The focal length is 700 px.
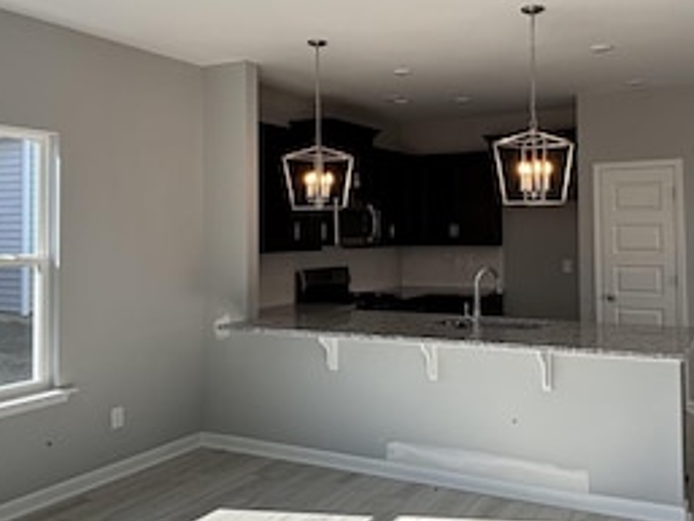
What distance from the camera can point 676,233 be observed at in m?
5.49

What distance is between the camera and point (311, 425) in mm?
4775

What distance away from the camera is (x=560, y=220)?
6852mm

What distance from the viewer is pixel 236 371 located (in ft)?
16.6

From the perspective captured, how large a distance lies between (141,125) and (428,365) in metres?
2.41

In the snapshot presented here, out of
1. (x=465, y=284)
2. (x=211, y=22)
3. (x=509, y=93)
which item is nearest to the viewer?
(x=211, y=22)

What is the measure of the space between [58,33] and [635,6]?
3265 mm

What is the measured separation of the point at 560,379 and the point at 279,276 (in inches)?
118

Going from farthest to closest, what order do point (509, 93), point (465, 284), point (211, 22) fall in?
point (465, 284), point (509, 93), point (211, 22)

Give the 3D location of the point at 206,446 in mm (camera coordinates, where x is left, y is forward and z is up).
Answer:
(940, 5147, -1272)

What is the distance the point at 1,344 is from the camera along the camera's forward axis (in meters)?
4.12

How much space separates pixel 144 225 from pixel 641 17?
3330mm

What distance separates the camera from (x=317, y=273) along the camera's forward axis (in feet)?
21.7

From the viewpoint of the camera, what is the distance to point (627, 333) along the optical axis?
13.2 feet

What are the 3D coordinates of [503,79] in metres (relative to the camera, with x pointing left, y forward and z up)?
(-1.28, 5.47, 1.47)

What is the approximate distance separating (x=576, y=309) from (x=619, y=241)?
1.23 metres

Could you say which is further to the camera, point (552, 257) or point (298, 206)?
point (552, 257)

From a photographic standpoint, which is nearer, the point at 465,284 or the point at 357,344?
the point at 357,344

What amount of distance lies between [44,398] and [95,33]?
2.14 m

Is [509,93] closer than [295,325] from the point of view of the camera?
No

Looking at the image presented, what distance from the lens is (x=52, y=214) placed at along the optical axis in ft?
13.8

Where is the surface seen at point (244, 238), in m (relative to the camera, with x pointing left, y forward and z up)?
(0.69, 5.09, 0.18)

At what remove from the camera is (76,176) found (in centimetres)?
431
